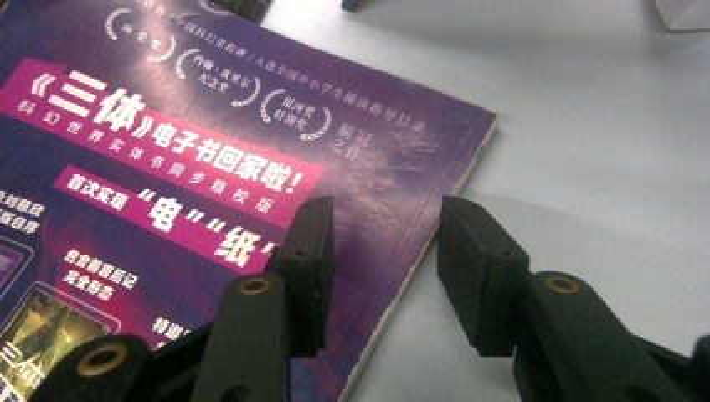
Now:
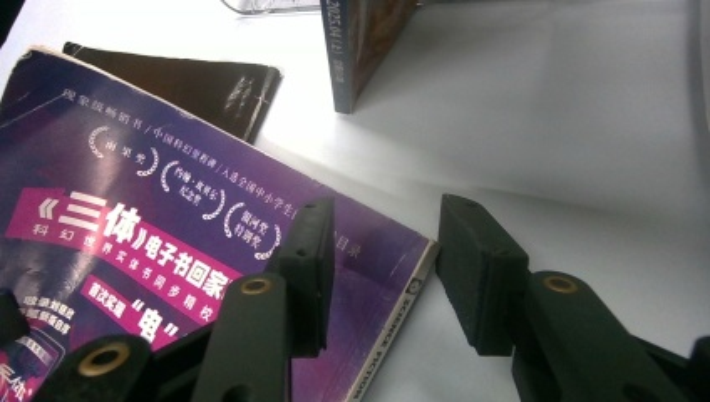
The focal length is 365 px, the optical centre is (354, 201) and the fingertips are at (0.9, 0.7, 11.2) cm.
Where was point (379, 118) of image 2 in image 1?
[384, 15]
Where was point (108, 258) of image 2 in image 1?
[96, 148]
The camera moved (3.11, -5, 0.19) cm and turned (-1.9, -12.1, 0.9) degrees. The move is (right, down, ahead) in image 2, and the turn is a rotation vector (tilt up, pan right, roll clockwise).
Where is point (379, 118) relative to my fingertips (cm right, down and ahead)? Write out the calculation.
Match in image 1: (384, 15)
Lens distortion: small
Corrected for the turn = (384, 15) rotated by (1.9, 12.1, -0.9) degrees = (462, -10)
Shift in y = -10 - 118 = -128 px
Pixels from centre = -10 - 201 = -211 px
Depth = (focal length * move down - pixels from centre * move ahead) / shift = (365 * (-5) - (-211) * 0.19) / (-128) = (-1825 - (-40.09)) / (-128) = -1784.91 / (-128) = 13.9 cm
Right of the camera = (x - centre x) * depth / focal length = (379 - 354) * 13.9 / 365 = 1.0 cm
Down from the camera = (y - centre y) * depth / focal length = (118 - 201) * 13.9 / 365 = -3.2 cm
Offset = (right, down, depth) - fingertips = (1.0, -3.2, 13.9) - (0.9, 0.7, 11.2) = (0.1, -3.9, 2.7) cm
Would the fingertips close on that exact spot? no
